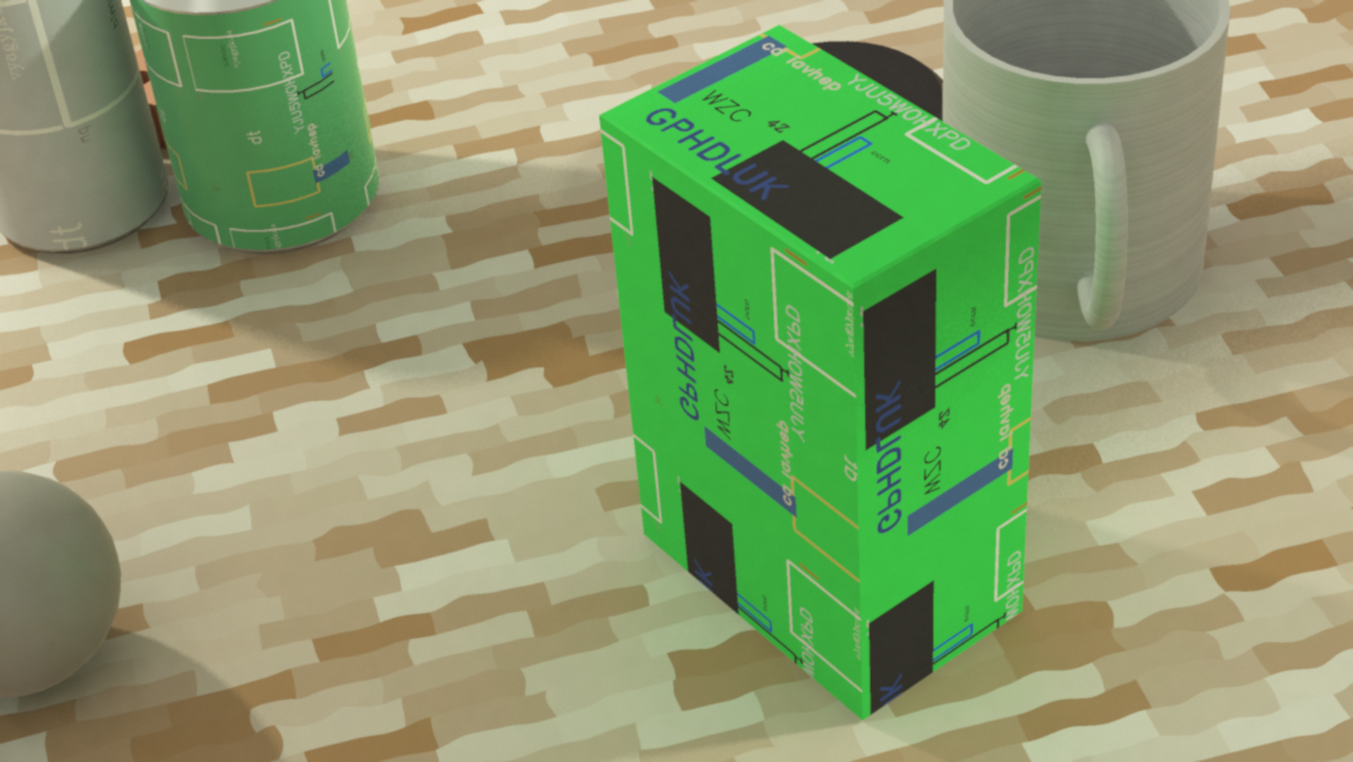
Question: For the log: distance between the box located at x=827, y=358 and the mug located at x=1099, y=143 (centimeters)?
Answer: 17

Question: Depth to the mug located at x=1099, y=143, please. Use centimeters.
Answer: 72

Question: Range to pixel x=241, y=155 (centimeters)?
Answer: 82

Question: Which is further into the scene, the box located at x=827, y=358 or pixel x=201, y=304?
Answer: pixel x=201, y=304

